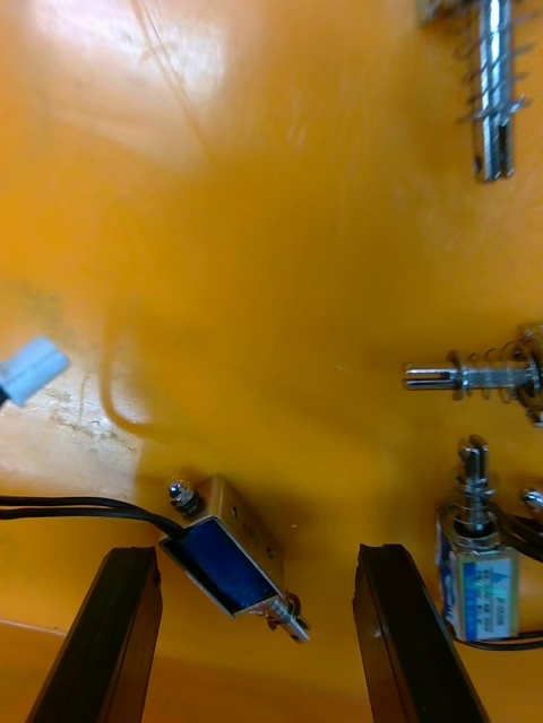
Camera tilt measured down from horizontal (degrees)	64
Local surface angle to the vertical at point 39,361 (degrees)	88
